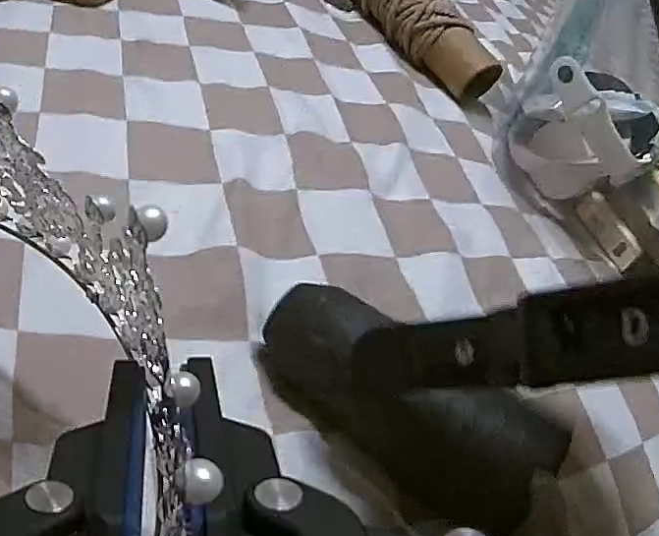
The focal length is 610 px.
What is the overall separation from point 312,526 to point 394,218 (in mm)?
218

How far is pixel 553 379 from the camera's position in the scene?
11.0 centimetres

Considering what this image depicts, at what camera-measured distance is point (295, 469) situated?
0.587 feet

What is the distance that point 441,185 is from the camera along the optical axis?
0.324m

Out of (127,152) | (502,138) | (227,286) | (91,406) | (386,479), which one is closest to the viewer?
(91,406)

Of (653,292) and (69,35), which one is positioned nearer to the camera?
(653,292)

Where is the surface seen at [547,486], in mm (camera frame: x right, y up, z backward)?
(91, -85, -219)

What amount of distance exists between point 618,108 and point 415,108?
0.139 metres

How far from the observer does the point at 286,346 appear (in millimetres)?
194

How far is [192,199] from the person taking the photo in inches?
9.36

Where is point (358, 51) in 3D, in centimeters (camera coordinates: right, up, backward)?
(2.5, 14.4, -39.2)

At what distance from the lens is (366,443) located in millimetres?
190

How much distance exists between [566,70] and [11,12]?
32.7cm

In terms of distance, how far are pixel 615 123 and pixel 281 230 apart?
247mm

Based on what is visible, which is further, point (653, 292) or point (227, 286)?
point (227, 286)

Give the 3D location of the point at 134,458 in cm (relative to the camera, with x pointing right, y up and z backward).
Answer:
(-2.9, -3.0, -8.6)

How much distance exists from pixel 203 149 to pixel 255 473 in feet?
0.638

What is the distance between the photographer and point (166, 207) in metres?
0.229

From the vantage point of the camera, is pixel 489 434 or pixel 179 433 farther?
pixel 489 434

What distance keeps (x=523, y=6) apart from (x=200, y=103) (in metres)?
0.560

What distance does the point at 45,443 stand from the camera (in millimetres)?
149

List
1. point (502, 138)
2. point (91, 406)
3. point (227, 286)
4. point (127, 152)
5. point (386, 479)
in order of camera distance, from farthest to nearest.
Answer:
point (502, 138)
point (127, 152)
point (227, 286)
point (386, 479)
point (91, 406)

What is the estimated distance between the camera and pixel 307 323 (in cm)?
19.3
